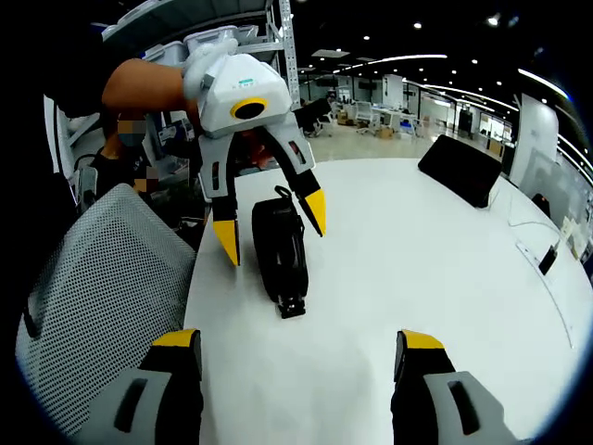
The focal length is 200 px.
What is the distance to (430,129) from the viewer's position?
145.79 inches

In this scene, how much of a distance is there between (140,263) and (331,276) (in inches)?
9.48

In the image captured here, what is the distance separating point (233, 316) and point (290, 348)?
7.0cm

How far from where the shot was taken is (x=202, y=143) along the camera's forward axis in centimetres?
15.4

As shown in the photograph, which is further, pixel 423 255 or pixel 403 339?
pixel 423 255

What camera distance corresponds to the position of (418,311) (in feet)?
0.543

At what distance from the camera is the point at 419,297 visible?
178 millimetres

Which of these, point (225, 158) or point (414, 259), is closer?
point (225, 158)

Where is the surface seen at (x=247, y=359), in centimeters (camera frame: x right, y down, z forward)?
(-4.6, 11.5, 15.0)

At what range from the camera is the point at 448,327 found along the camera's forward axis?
0.464ft

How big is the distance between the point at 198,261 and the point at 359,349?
9.26 inches

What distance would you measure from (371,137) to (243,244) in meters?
4.006

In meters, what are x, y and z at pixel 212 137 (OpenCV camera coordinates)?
(-0.078, -0.089, 0.152)

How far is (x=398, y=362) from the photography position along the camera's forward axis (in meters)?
0.077

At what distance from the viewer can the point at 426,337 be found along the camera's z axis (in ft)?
0.267

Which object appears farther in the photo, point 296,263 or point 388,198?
point 388,198

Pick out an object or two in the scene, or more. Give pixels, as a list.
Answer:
- little hook [283,191]

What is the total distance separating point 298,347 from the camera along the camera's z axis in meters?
0.158
